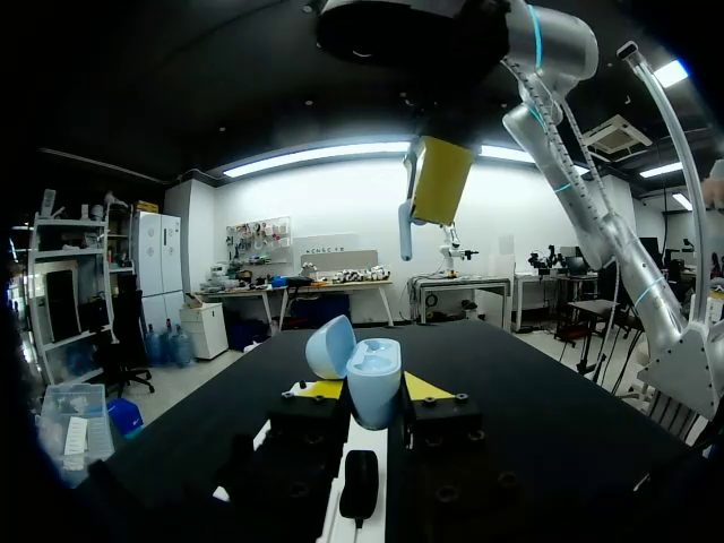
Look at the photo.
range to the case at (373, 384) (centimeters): 8.6
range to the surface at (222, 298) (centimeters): 297.0
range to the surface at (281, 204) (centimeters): 316.1
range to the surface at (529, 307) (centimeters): 311.9
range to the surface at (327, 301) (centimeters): 283.7
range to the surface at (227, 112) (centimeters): 217.0
